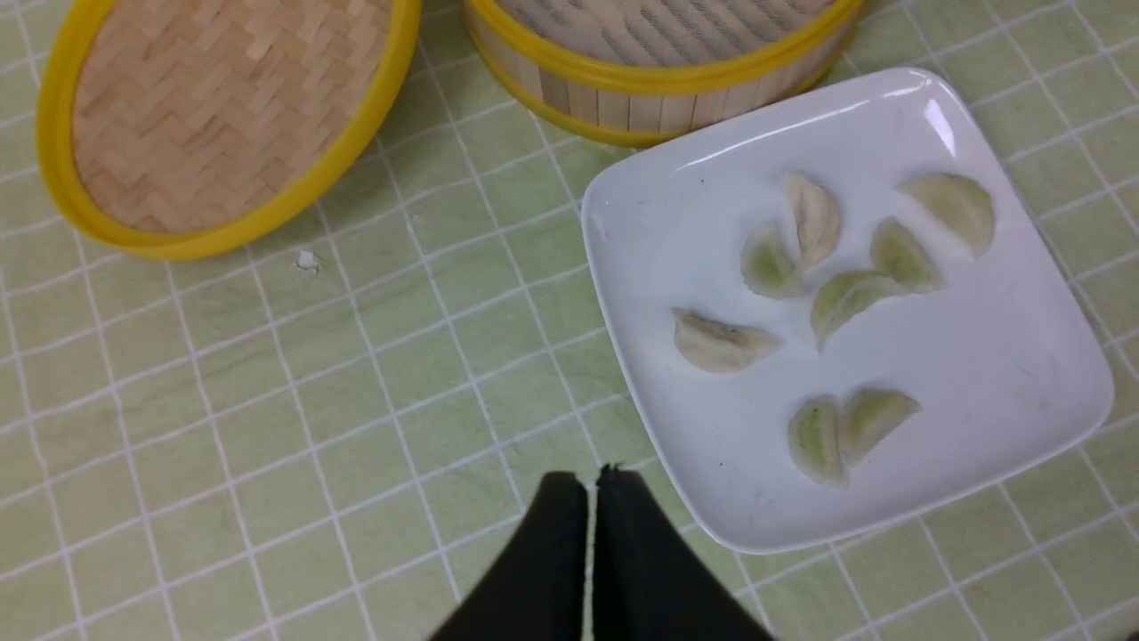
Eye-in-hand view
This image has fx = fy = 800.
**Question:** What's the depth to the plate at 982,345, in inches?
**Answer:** ~17 inches

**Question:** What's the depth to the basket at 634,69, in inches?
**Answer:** ~17 inches

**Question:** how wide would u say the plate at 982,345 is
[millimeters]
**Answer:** ~238 millimeters

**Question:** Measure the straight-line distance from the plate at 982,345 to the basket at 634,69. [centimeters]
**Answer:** ~24 centimeters

